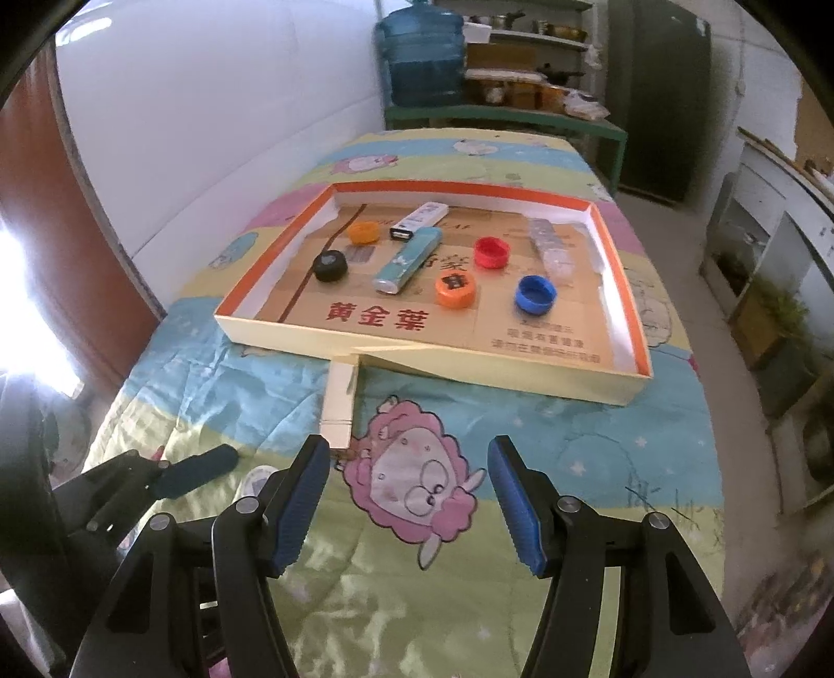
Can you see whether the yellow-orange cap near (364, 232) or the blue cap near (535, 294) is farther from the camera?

the yellow-orange cap

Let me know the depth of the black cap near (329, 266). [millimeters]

approx. 254 mm

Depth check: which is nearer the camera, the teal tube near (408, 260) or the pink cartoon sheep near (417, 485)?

the pink cartoon sheep

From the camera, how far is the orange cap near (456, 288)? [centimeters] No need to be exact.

approx. 22 cm

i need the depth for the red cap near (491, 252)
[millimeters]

approx. 259 mm

